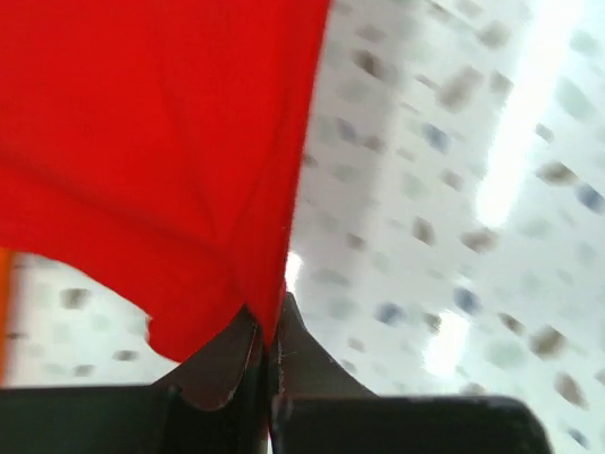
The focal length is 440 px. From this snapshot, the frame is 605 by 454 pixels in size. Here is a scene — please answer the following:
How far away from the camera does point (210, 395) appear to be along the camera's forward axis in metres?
0.068

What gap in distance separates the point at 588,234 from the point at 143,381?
319 mm

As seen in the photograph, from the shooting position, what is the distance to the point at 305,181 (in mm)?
298

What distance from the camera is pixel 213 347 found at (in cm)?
9.4

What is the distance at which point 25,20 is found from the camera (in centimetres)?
26.7

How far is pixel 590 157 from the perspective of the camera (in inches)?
10.75

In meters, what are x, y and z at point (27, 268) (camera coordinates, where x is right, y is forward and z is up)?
(-0.208, 0.329, -0.031)

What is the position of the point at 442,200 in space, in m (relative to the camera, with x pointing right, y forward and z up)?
(0.090, 0.287, 0.017)

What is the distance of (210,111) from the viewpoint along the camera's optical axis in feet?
0.850

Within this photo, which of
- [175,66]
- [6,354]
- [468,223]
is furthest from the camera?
[6,354]

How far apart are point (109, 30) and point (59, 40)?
3.3 centimetres

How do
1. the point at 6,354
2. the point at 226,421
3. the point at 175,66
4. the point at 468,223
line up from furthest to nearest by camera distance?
the point at 6,354 > the point at 468,223 > the point at 175,66 > the point at 226,421

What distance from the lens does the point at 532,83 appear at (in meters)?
0.275

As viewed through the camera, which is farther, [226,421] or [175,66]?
[175,66]

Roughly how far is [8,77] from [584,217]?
0.370 m

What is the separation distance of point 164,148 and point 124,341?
151 millimetres

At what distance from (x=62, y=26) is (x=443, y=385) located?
33.3cm

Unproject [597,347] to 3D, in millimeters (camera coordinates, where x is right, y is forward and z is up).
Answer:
(187, 280, -77)

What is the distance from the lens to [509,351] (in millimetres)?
287

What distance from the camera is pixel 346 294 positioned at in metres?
0.299

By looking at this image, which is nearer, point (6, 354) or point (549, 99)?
point (549, 99)

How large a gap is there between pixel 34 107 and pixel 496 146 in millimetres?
292

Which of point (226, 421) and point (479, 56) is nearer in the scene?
point (226, 421)
